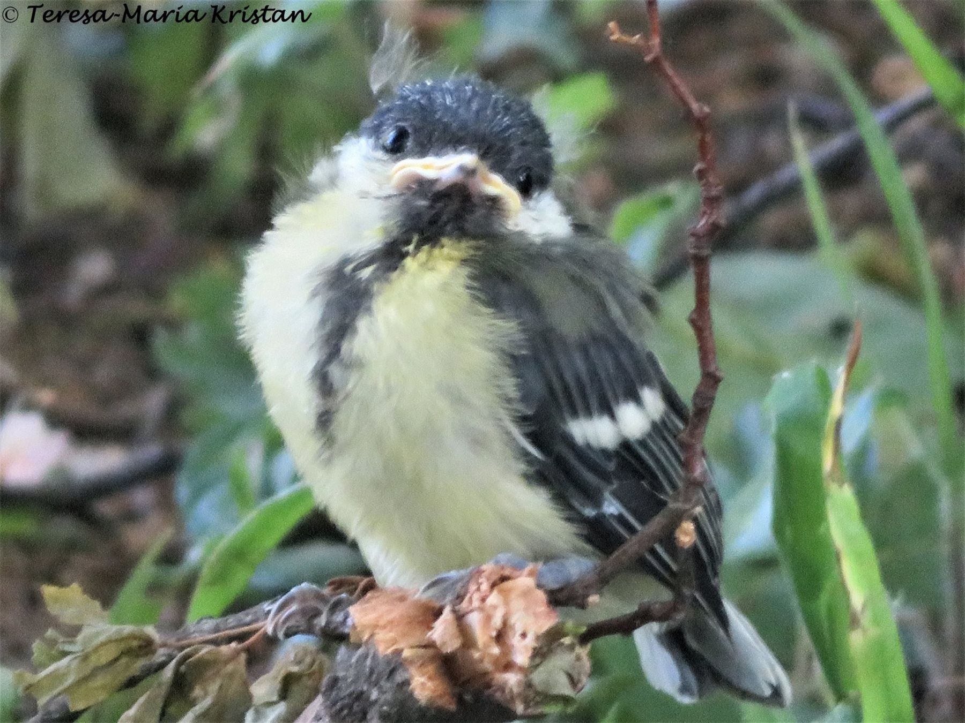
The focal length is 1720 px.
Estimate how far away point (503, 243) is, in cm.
20.5
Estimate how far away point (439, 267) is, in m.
0.196
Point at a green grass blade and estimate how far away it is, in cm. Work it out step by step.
Pixel: (810, 519)
Edges: (791, 371), (837, 701)
Apparent size = √((837 − 791)² + (701 − 371)²) = 333 px
Real size ≈ 4.0 cm
Depth = focal length × real size / apparent size = 1720 × 4.0 / 333 = 20.7 cm
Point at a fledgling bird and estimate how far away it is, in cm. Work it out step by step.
Pixel: (482, 372)
Edges: (333, 155), (704, 690)
Apparent size = √((704 − 333)² + (690 − 155)²) = 651 px
Real size ≈ 7.7 cm
Depth = focal length × real size / apparent size = 1720 × 7.7 / 651 = 20.3 cm
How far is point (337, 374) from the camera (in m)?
0.193
